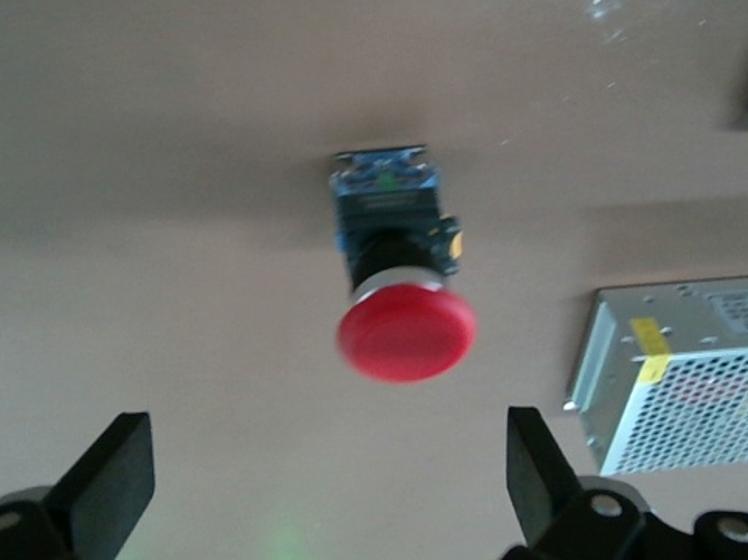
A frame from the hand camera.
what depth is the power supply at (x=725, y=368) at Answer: 25.0 cm
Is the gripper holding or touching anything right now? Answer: No, the fingers are open and nothing is between them.
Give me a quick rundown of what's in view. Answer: A mushroom-head push button with a red cap and a dark switch body lies on a plain light surface. To its right is a perforated metal box that looks like a power supply, partly cut off by the frame edge. Two black gripper fingers show at the bottom corners.
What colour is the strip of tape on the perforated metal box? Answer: The strip is yellow.
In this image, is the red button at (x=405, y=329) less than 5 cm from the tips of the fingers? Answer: yes
